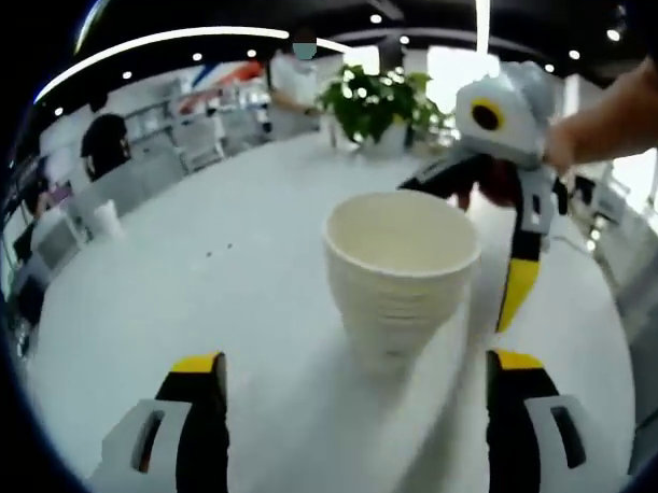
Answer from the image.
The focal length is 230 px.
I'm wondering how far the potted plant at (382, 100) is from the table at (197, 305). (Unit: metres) 0.605
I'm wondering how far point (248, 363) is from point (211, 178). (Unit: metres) 0.647
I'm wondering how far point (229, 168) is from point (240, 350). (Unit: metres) 0.689
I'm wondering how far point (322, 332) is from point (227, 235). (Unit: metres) 0.231
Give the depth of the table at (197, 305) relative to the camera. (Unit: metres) 0.220
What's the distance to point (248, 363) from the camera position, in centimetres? 16.5
